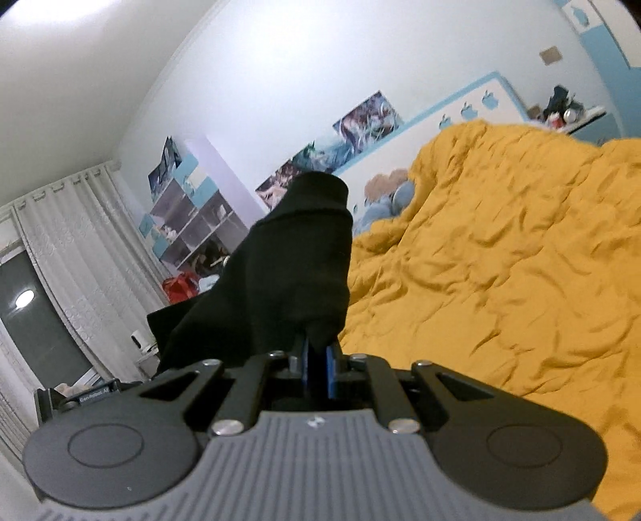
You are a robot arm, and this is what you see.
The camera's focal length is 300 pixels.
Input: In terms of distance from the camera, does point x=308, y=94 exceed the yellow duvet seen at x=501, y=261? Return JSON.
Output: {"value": true}
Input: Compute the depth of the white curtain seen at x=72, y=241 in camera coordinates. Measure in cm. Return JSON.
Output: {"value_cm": 217}
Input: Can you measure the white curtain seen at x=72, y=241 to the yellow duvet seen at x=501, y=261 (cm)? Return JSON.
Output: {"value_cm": 318}
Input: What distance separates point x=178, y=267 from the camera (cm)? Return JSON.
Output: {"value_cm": 310}
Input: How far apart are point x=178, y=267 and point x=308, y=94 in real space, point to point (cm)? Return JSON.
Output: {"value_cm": 225}
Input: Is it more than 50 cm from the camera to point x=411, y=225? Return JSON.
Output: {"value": true}
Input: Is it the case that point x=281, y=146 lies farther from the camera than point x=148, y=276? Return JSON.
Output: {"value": false}
